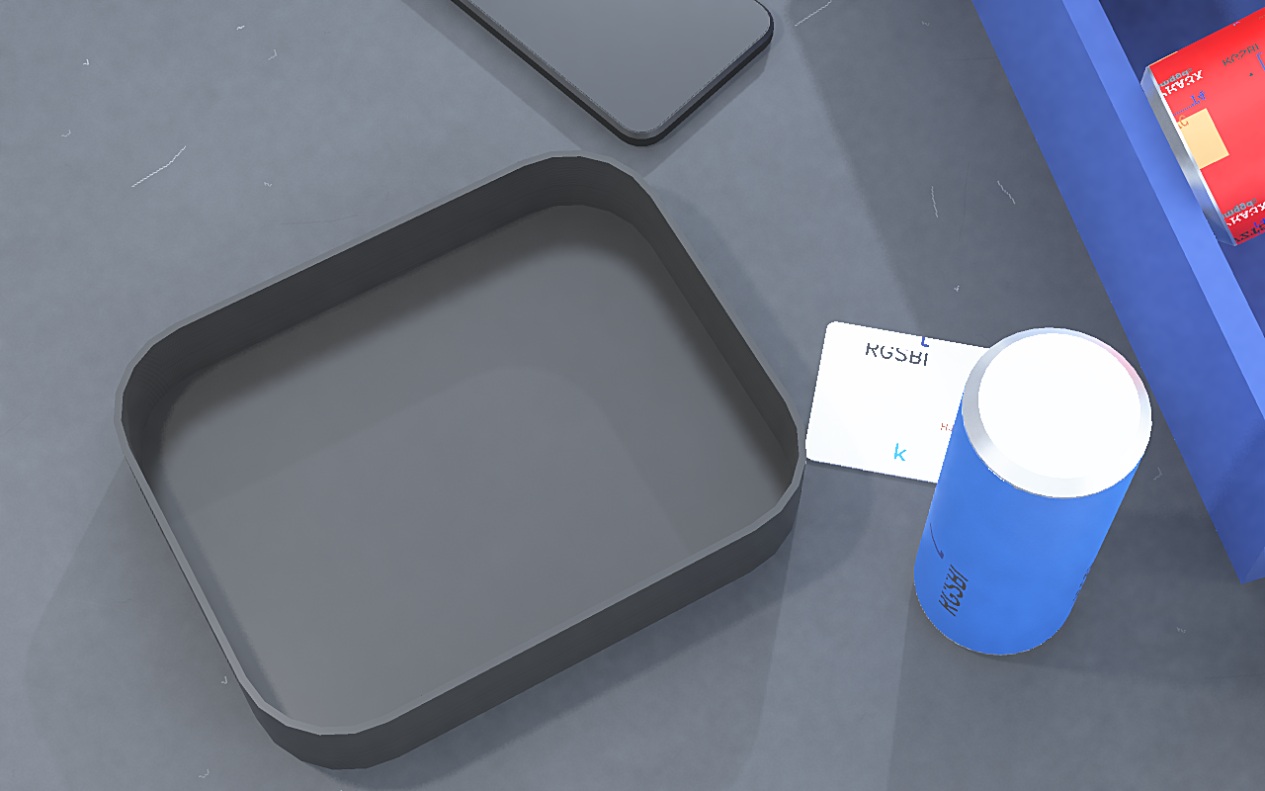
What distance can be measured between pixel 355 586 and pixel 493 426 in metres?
0.07

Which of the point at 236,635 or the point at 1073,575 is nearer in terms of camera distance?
the point at 1073,575

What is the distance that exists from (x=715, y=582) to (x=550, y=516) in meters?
0.06

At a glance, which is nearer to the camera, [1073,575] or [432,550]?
[1073,575]

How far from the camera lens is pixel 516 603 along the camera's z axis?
76.0cm

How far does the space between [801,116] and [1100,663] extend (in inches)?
9.06

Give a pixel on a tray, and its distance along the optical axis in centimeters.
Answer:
(460, 455), 78.4 centimeters

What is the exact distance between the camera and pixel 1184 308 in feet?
2.46

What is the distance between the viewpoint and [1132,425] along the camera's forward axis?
2.110ft

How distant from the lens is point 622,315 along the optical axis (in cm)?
80.8

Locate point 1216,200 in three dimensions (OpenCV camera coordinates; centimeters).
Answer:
(18.6, -6.2, 73.7)

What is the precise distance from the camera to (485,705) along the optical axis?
742 millimetres

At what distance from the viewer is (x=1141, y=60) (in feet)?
2.81

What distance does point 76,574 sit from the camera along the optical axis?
30.23 inches

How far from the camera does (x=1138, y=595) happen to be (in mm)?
764

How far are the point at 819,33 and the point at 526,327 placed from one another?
16.5 centimetres

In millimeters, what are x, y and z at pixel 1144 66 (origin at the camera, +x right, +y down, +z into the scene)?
(189, -121, 854)

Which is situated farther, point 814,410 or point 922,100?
point 922,100
